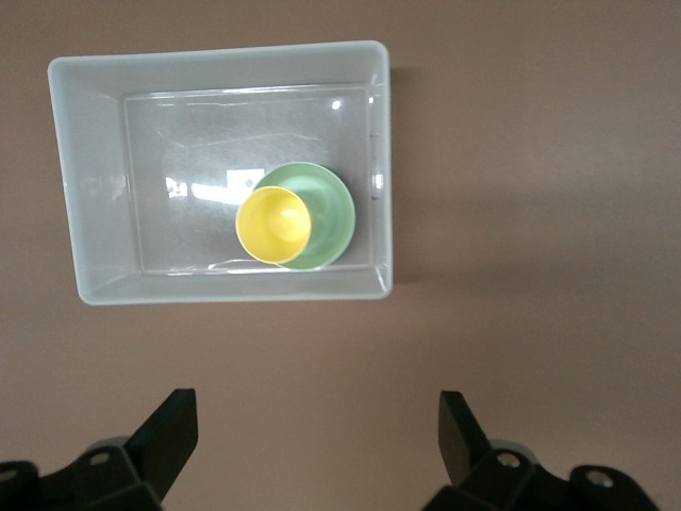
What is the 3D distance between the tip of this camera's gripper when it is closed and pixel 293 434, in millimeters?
420

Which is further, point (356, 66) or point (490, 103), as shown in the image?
point (490, 103)

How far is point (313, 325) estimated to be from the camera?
1.711 feet

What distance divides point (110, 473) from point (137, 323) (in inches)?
18.82

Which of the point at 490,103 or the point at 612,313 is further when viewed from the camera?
the point at 612,313

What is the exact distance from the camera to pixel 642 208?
0.485 m

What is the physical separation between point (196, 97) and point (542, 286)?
474mm

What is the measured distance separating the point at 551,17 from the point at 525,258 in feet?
0.892

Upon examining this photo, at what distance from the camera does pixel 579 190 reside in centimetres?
48.4

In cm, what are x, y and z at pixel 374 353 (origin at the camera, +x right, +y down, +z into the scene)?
(3.8, 11.9, 52.4)

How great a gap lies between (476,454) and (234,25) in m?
0.507

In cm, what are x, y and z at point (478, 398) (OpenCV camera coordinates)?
(17.3, 17.8, 52.7)

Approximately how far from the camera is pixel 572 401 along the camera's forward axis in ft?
1.717

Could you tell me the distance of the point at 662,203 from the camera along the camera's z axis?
0.483 metres

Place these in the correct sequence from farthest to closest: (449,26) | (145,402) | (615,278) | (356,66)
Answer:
(145,402) > (615,278) > (449,26) > (356,66)

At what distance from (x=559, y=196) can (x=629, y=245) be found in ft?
0.347

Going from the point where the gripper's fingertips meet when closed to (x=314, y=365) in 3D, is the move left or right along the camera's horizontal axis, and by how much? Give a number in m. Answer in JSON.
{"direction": "left", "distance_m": 0.027}

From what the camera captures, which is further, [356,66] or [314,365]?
[314,365]

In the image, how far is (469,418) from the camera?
127 millimetres

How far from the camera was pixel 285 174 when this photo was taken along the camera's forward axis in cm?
45.4

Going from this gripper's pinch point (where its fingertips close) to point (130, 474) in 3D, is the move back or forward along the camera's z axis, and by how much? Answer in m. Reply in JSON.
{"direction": "back", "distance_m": 0.066}

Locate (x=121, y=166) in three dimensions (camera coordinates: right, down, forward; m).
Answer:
(-0.267, -0.112, 0.492)

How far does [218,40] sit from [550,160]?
41.0cm

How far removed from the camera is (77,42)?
1.569 feet

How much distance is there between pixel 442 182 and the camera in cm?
48.9

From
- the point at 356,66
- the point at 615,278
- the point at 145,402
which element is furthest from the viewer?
the point at 145,402

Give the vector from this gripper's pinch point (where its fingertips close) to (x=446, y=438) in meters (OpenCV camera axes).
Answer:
(0.045, -0.002, -0.024)
